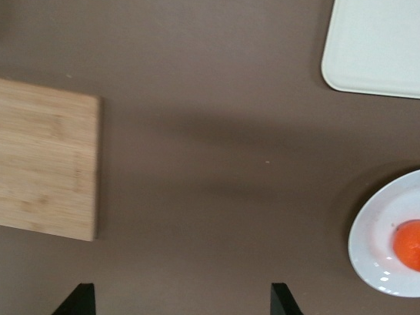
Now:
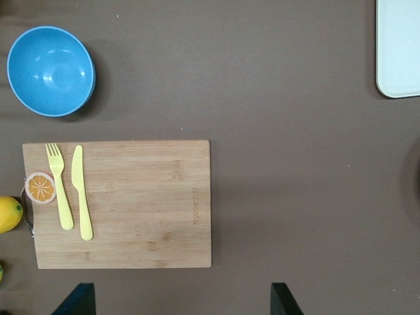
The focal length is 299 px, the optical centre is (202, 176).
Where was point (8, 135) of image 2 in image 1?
out of view
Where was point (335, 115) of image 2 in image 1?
[261, 98]
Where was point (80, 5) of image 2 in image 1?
out of view
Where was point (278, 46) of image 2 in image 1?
out of view
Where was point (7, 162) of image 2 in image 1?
out of view
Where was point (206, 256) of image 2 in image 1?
[87, 229]
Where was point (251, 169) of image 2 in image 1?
[148, 143]
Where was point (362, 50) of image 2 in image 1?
[312, 18]
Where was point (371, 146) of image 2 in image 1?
[298, 145]
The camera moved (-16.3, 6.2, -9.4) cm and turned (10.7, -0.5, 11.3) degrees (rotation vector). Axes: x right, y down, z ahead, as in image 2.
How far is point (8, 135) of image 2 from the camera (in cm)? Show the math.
Match in image 1: out of view, so can't triangulate
Depth by eye ≈ 52.8 cm
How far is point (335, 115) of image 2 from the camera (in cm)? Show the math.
Match in image 1: (261, 98)
Lens distortion: small
Corrected for the turn = (261, 98) rotated by (-10.7, 0.5, -11.3) degrees = (251, 145)
Shift in x = 251 - 335 = -84 px
Pixels from centre = 251 - 202 = 49 px
Depth = (focal length × move right - pixels from centre × move ahead) / shift = (299 × (-16.3) - 49 × (-9.4)) / (-84) = (-4873.7 - (-460.6)) / (-84) = -4413.1 / (-84) = 52.5 cm
